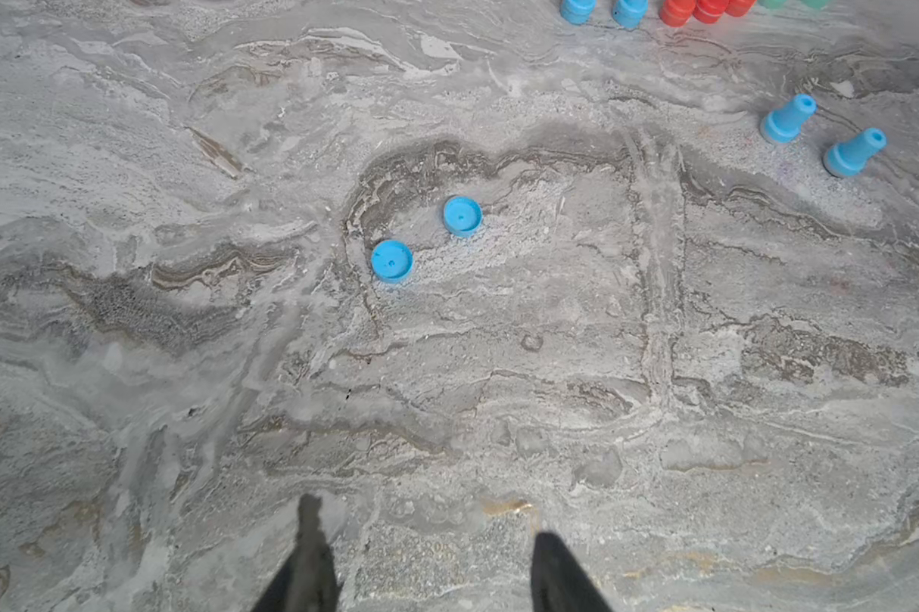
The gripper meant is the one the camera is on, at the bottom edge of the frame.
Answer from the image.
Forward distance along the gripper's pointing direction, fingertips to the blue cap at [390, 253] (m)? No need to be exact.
0.24 m
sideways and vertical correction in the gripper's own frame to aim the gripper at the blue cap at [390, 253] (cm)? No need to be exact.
left 3 cm, down 5 cm
